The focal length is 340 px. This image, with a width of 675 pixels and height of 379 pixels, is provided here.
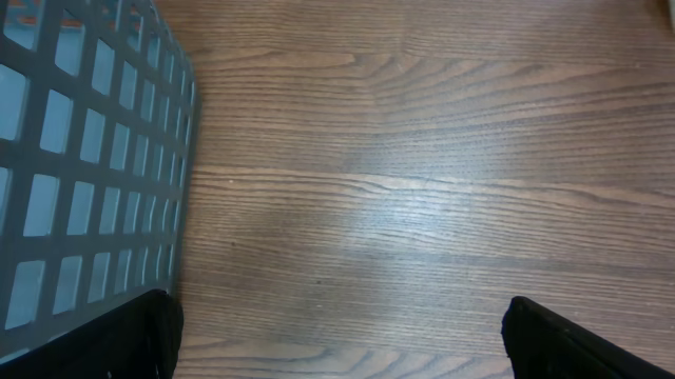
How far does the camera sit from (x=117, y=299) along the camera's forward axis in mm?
208

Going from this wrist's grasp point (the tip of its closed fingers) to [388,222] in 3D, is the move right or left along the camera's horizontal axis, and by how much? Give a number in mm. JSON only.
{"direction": "right", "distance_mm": 48}

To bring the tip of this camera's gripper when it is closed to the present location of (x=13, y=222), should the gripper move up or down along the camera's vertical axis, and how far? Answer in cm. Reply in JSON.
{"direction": "up", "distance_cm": 2.1}

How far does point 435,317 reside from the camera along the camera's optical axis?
1.044ft

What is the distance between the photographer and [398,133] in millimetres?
338

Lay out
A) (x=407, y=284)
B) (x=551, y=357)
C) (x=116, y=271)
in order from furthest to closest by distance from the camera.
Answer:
1. (x=407, y=284)
2. (x=116, y=271)
3. (x=551, y=357)

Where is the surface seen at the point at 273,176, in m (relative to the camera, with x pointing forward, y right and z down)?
(0.336, -0.064, -0.014)

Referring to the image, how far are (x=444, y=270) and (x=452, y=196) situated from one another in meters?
0.071

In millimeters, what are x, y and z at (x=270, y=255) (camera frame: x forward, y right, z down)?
(328, -66, 62)

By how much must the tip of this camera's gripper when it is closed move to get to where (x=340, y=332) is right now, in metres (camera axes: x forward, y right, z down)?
(0.224, 0.002, 0.099)

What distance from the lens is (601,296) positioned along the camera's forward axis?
316mm

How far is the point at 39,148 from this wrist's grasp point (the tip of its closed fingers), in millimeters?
139

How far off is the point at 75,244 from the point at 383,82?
0.284m

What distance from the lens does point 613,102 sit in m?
0.337

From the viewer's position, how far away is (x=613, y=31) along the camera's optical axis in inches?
13.61

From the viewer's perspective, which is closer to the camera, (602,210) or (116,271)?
(116,271)

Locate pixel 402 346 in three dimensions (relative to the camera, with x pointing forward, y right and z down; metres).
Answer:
(0.316, 0.059, 0.145)

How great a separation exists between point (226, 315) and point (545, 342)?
302mm

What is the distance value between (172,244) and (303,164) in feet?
0.448

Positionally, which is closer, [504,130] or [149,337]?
[149,337]

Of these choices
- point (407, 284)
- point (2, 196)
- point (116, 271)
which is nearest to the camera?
point (2, 196)

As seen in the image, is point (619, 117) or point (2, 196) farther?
point (619, 117)

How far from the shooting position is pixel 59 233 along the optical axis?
15.4cm

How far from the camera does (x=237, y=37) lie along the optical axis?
13.94 inches

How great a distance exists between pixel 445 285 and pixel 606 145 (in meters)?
0.211

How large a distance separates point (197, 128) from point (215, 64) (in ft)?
0.234

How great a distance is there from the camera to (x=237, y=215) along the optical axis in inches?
13.10
